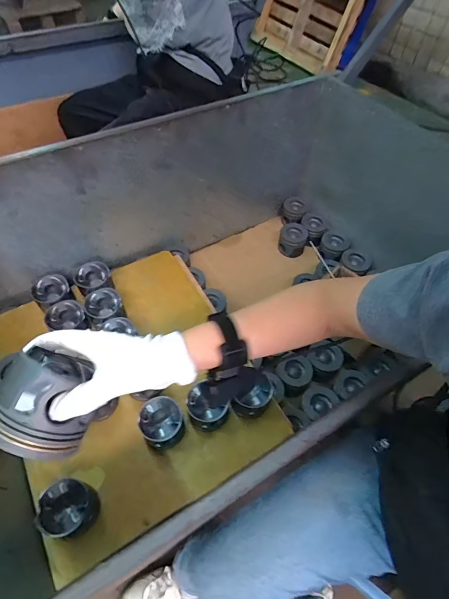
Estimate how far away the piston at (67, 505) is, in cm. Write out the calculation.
Edge pixels: (37, 508), (100, 508)
Physical span ≈ 11.6 cm
Apparent span = 100 - 37 = 63 px
Focal length ≈ 350 px
Depth = focal length * physical span / apparent span = 350 * 11.6 / 63 = 64.4 cm
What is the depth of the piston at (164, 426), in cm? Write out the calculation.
Edge pixels: (162, 396), (162, 451)
Physical span ≈ 11.5 cm
Apparent span = 451 - 396 = 55 px
Depth = focal length * physical span / apparent span = 350 * 11.5 / 55 = 73.2 cm
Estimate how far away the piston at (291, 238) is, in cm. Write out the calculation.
Edge pixels: (293, 222), (293, 258)
Physical span ≈ 11.9 cm
Apparent span = 258 - 222 = 36 px
Depth = focal length * physical span / apparent span = 350 * 11.9 / 36 = 115.7 cm
